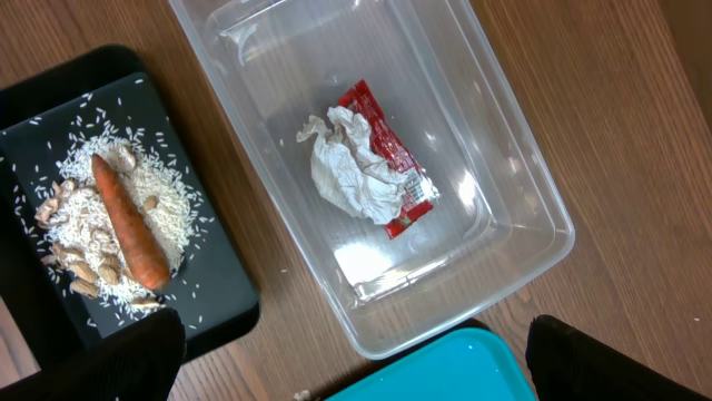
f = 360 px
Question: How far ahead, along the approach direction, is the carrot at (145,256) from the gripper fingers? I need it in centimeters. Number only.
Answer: 19.0

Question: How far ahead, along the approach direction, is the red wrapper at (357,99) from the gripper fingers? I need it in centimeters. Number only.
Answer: 24.0

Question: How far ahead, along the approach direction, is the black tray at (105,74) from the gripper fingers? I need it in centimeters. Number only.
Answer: 26.7

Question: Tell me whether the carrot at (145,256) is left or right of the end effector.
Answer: left

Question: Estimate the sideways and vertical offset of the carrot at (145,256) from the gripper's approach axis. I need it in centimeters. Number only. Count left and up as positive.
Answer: (18.6, -11.0)

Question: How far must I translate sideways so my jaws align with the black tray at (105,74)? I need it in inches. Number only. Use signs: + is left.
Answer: 8.9

